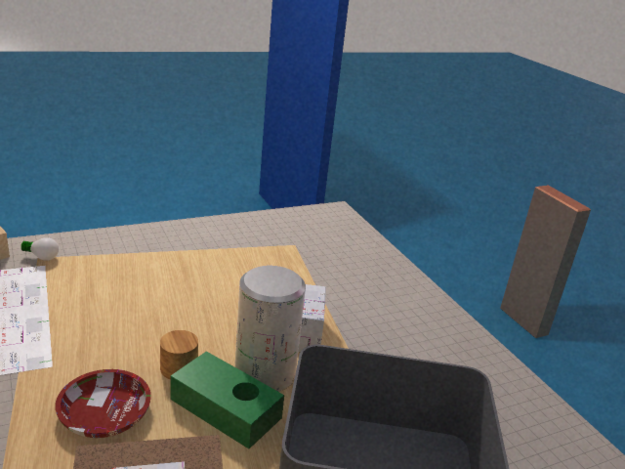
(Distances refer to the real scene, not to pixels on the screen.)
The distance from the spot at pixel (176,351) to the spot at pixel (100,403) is 8.8 centimeters.
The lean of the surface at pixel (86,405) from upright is 90 degrees.
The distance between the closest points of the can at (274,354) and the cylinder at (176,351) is 4.0 centimeters.
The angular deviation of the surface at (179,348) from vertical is 88 degrees.
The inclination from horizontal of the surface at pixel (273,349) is 90 degrees.
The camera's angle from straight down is 62 degrees.
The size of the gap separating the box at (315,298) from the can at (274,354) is 2.1 centimeters.
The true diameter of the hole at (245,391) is 2.6 centimeters.
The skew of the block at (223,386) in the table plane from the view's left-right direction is 34 degrees.
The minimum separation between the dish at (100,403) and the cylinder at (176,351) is 2.9 centimeters.
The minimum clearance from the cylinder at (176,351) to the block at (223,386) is 0.7 centimeters.
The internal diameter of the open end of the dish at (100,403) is 7.8 centimeters.
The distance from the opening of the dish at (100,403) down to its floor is 1.3 centimeters.
